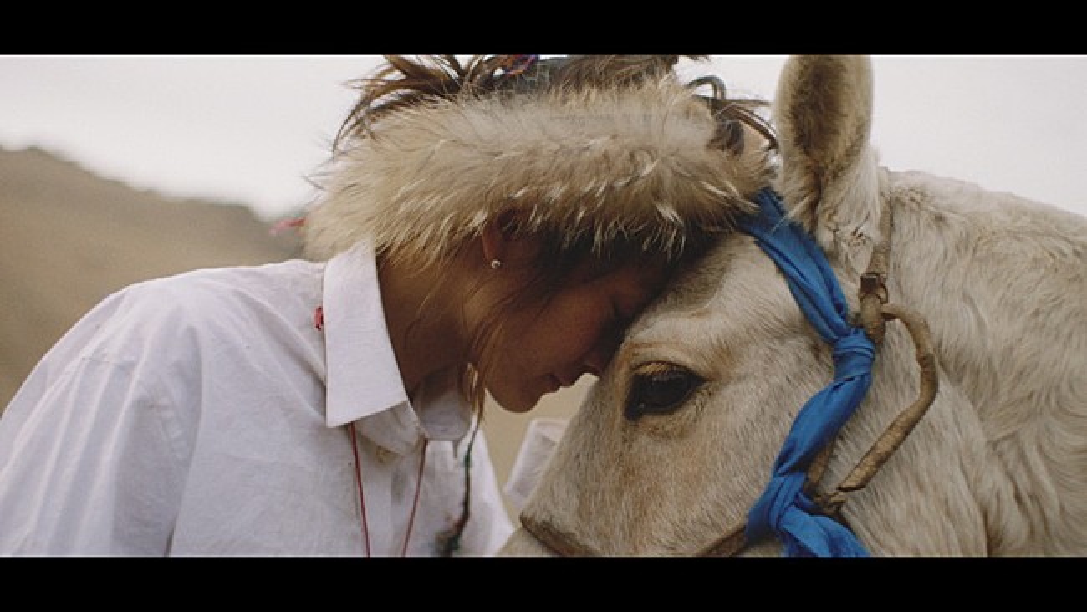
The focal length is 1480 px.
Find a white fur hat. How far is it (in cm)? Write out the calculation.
Pixel: (539, 171)
Edges: (325, 188), (763, 151)
Size in pixels = sqrt((763 - 325)**2 + (188 - 151)**2) = 440 px
Physical size ~ 27.7 cm
Distance = focal length * physical size / size in pixels = 1480 * 27.7 / 440 = 93.2 cm
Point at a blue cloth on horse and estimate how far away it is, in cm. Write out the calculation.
Pixel: (823, 403)
Edges: (773, 193), (813, 554)
Size in pixels = sqrt((813 - 773)**2 + (554 - 193)**2) = 363 px
Physical size ~ 21.0 cm
Distance = focal length * physical size / size in pixels = 1480 * 21.0 / 363 = 85.6 cm
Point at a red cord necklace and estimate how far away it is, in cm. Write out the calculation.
Pixel: (363, 494)
Edges: (353, 423), (403, 555)
Size in pixels = sqrt((403 - 353)**2 + (555 - 423)**2) = 141 px
Physical size ~ 9.7 cm
Distance = focal length * physical size / size in pixels = 1480 * 9.7 / 141 = 101.8 cm
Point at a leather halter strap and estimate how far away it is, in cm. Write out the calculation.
Pixel: (815, 474)
Edges: (557, 554), (925, 330)
Size in pixels = sqrt((925 - 557)**2 + (554 - 330)**2) = 431 px
Physical size ~ 25.1 cm
Distance = focal length * physical size / size in pixels = 1480 * 25.1 / 431 = 86.2 cm
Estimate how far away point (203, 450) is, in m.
0.940
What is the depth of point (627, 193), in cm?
91.8
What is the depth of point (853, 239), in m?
0.895
